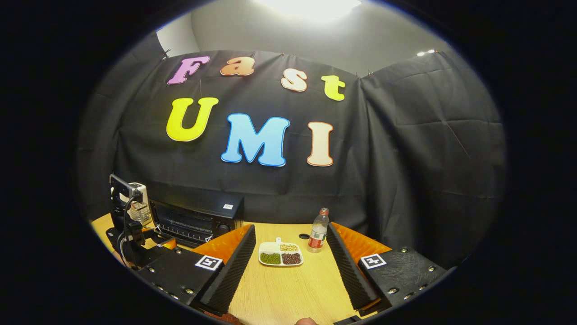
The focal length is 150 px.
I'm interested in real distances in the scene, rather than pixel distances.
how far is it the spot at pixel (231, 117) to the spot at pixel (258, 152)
10.8 inches.

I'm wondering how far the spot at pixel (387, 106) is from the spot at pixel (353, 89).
14.8 inches.

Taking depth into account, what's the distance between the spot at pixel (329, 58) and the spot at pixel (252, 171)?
56.0 inches.

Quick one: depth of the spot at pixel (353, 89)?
40.0 inches.

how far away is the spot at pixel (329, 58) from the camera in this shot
40.9 inches.

